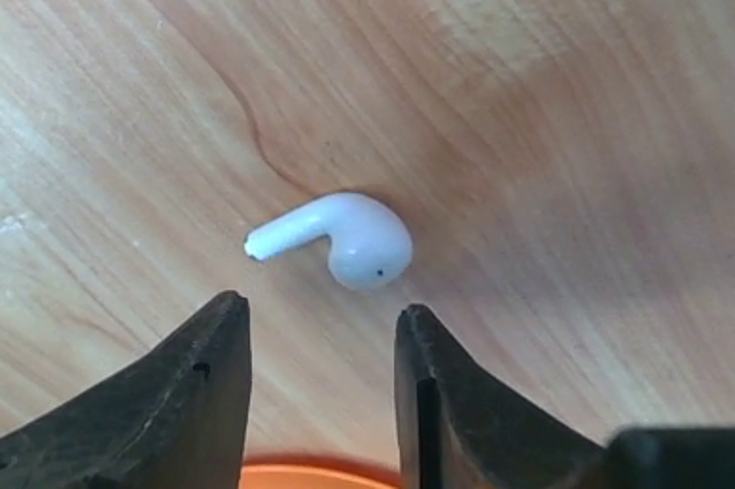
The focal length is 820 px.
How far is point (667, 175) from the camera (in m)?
0.133
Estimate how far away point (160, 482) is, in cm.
8.4
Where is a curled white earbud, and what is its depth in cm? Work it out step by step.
Pixel: (345, 217)
Edge pixels: (280, 218), (409, 257)
Size in the image = √((409 - 280)² + (257 - 218)²) = 135 px
Actual size ≈ 2.5 cm
Distance = focal length × actual size / size in the image = 820 × 2.5 / 135 = 15.2 cm
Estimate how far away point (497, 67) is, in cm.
12.6
